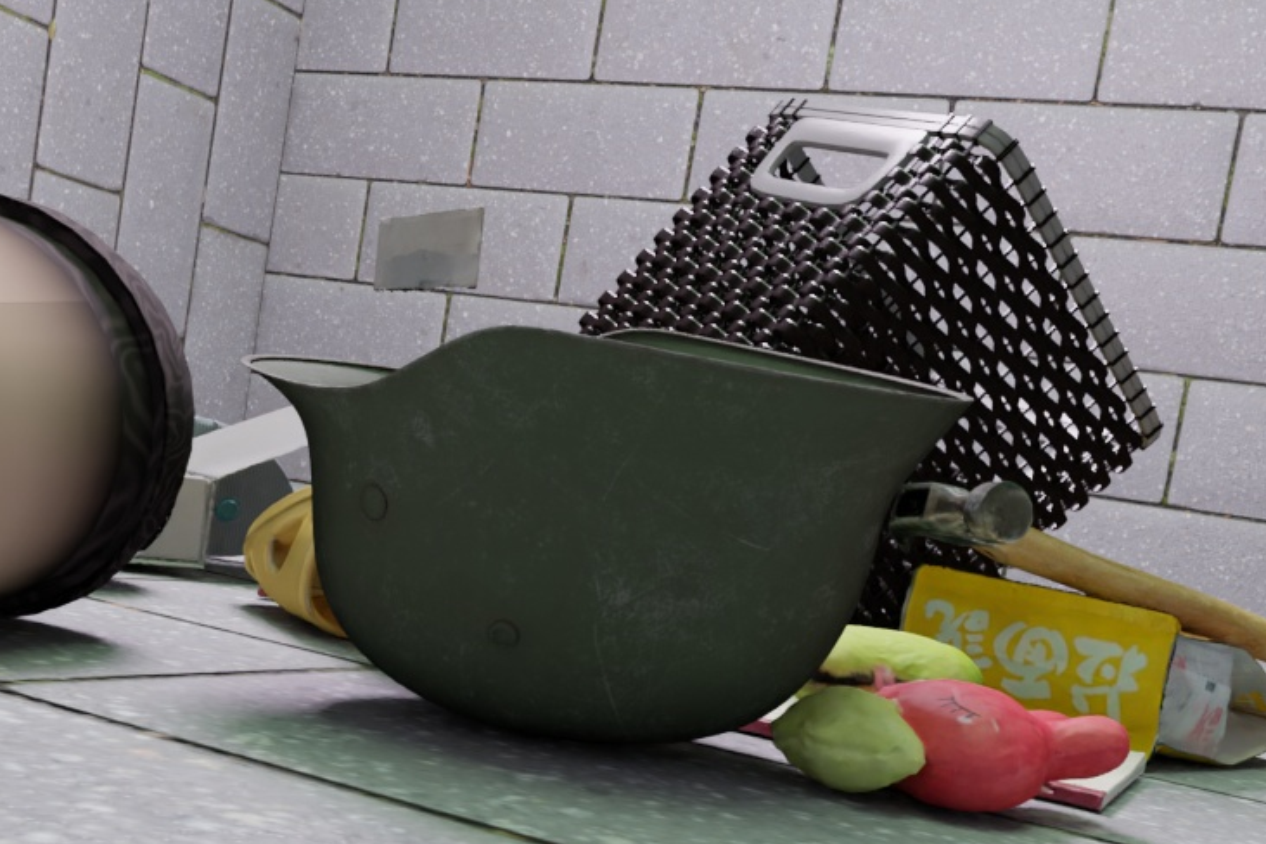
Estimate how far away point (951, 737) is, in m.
0.573
